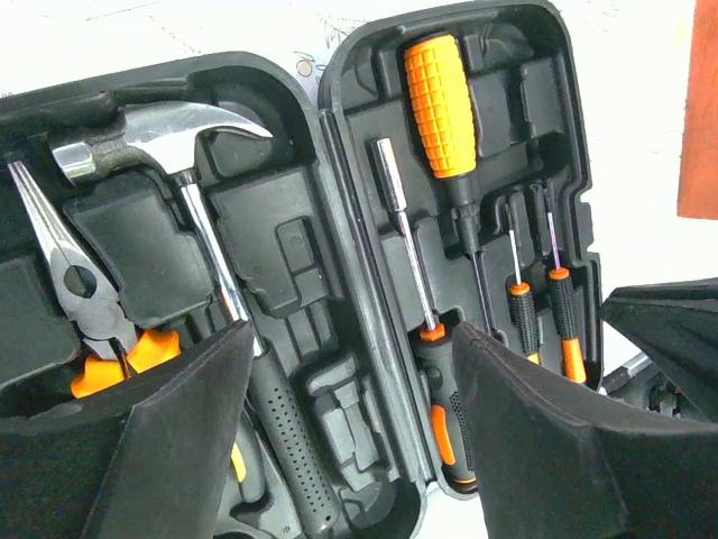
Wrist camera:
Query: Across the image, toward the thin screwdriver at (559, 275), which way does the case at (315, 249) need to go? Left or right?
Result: right
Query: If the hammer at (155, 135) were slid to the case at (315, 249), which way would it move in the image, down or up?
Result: down
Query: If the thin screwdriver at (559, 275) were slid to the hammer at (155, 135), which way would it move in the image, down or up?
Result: up
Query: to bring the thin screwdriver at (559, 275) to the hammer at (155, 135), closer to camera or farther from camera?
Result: closer
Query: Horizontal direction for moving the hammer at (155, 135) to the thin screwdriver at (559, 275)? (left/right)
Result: right
